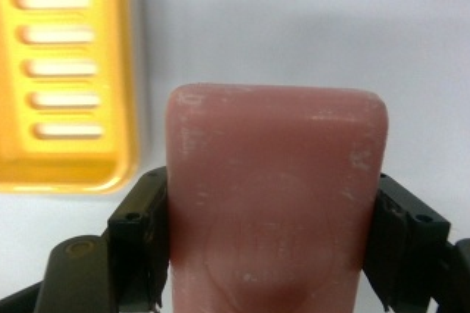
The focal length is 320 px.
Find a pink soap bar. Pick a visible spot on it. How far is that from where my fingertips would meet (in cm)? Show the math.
Where the fingertips would meet: pixel (255, 194), depth: about 11.2 cm
Pink soap bar: pixel (276, 147), depth: about 6.7 cm
Forward = object depth - fingertip depth = 6.7 - 11.2 = -4.5 cm
Right of the fingertips: about 0.1 cm
Down from the fingertips: about -1.2 cm
Distance = sqrt(forward^2 + right^2 + down^2) = sqrt((-4.5)^2 + 0.1^2 + (-1.2)^2) = 4.7 cm
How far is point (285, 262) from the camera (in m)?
0.073
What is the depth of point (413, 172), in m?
0.190
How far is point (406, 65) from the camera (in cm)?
17.6
